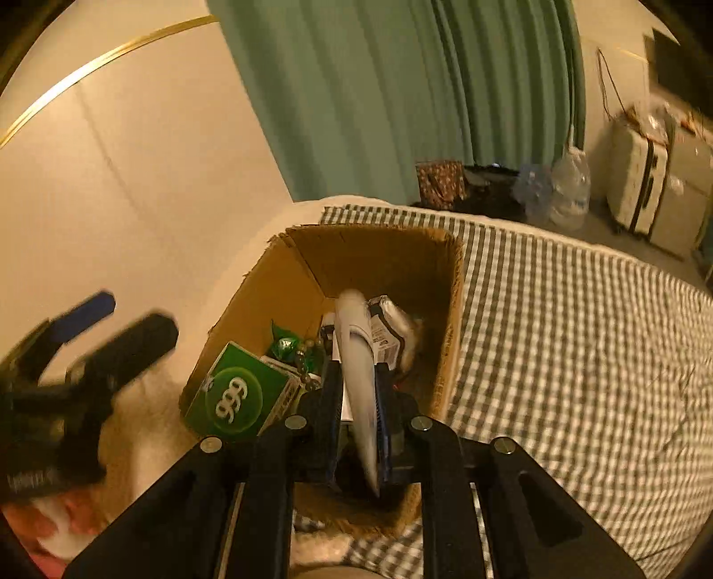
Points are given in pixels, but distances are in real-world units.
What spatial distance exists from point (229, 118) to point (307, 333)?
1.572 feet

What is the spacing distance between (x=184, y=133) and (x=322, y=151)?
0.464m

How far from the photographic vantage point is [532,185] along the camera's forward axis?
1.176 meters

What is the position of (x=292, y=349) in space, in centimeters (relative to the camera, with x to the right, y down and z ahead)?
(-7.5, 6.0, 31.1)

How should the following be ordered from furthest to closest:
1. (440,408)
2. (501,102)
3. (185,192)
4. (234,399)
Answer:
(501,102), (185,192), (234,399), (440,408)

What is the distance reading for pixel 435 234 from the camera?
0.273 metres

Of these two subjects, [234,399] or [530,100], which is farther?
[530,100]

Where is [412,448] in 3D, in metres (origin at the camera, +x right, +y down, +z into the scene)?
(0.017, 0.045, 0.073)

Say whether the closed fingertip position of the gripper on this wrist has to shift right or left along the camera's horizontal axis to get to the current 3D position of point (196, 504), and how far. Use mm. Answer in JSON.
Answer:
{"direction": "left", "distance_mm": 40}

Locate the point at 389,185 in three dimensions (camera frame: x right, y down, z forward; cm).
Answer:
(13.4, -46.4, 106.7)

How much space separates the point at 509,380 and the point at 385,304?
173 millimetres

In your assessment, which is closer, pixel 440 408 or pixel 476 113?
pixel 440 408

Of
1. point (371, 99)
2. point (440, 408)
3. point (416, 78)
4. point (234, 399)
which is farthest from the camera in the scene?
point (416, 78)

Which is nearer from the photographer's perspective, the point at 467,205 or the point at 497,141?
the point at 467,205

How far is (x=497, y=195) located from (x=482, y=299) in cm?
133.7

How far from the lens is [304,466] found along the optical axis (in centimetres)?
6.6

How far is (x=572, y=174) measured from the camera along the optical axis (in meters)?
0.943

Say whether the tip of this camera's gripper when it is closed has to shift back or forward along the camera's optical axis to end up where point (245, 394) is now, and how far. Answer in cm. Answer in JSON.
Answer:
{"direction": "forward", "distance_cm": 8.1}

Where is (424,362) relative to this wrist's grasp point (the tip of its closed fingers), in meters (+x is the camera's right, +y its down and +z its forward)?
(0.078, 0.039, 0.178)

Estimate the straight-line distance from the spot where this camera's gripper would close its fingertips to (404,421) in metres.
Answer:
0.049

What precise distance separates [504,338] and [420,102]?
1392mm

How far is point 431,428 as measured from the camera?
0.250ft

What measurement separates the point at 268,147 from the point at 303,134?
0.190 m

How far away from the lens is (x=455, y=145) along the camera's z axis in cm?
160.1

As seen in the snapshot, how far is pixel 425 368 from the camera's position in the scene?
0.302 m

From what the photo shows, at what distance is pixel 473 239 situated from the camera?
1.370 feet

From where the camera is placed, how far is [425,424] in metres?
0.079
